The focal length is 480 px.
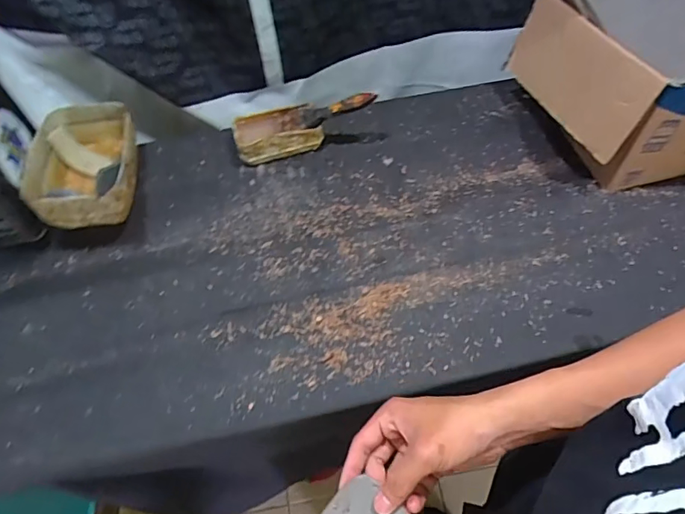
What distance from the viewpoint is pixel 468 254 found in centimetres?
61.5

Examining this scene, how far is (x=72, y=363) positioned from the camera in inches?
21.67

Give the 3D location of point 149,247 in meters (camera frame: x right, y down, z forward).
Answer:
(-0.269, -0.014, 0.667)

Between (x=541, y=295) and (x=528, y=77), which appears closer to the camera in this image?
(x=541, y=295)

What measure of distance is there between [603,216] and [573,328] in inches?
7.04

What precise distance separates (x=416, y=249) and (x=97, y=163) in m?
0.46

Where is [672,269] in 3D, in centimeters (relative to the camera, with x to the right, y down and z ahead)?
(40.7, 1.5, 59.0)

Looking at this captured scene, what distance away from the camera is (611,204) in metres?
0.65

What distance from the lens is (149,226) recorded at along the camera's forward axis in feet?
2.22

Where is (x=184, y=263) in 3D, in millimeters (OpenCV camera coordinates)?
(-208, 9, 628)

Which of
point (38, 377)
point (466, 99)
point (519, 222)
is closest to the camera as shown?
point (38, 377)

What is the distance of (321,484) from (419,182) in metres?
0.94

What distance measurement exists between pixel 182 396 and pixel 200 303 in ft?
0.37

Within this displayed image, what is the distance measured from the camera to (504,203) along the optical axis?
2.161 feet

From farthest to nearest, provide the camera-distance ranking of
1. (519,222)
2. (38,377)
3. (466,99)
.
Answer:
(466,99) > (519,222) > (38,377)

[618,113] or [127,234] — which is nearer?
[618,113]

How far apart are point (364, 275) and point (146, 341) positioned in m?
0.27

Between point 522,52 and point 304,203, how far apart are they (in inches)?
14.88

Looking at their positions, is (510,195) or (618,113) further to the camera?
(510,195)

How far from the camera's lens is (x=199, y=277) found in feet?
1.99

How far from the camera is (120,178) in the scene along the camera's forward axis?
0.61 meters

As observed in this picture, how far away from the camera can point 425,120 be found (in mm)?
739

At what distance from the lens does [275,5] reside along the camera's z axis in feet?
2.42
